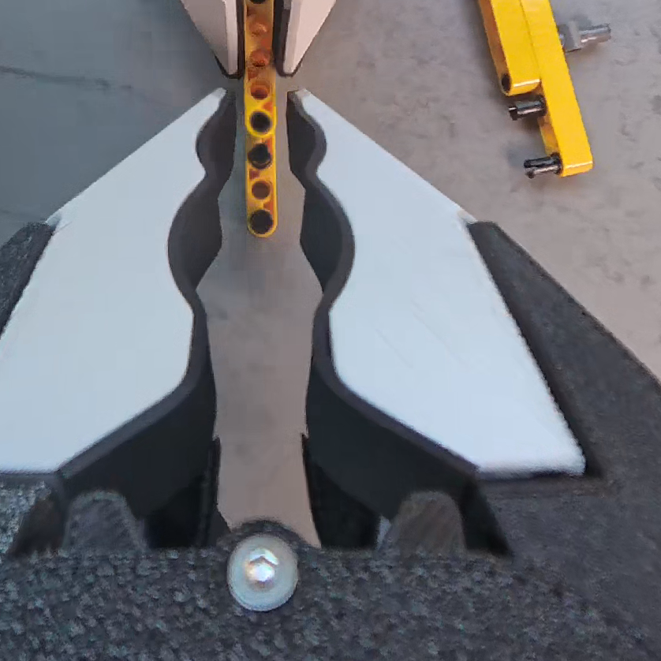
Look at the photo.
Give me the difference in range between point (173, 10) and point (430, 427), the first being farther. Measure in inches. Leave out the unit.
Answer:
3.1
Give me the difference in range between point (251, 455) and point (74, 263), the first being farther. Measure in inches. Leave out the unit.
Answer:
3.4
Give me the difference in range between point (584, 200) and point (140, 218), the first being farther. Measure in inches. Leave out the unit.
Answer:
3.3
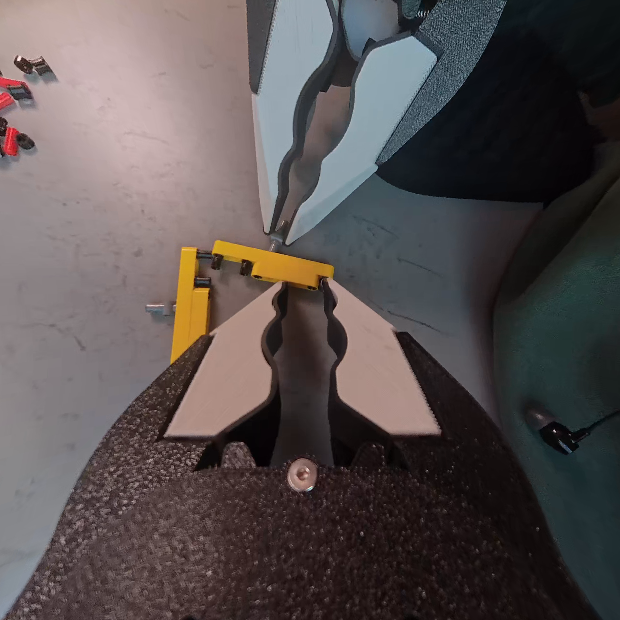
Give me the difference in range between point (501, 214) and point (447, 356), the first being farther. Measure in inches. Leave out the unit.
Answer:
1.2
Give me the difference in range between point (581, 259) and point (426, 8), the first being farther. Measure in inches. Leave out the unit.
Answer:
1.2
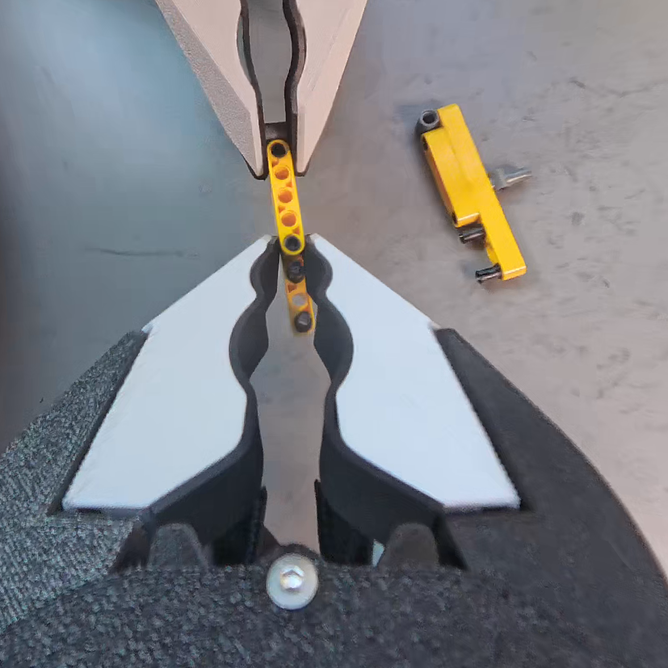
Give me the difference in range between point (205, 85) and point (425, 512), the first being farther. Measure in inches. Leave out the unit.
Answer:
2.3
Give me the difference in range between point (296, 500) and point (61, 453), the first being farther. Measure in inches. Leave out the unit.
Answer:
3.9
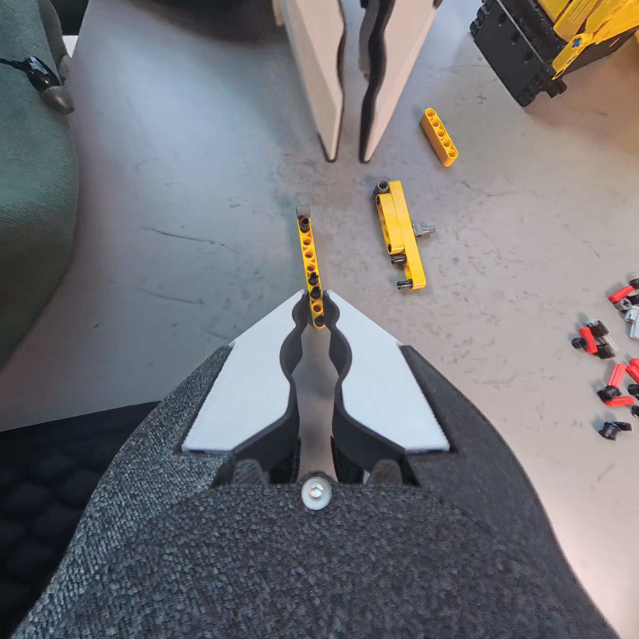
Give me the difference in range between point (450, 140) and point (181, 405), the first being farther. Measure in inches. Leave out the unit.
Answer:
4.1
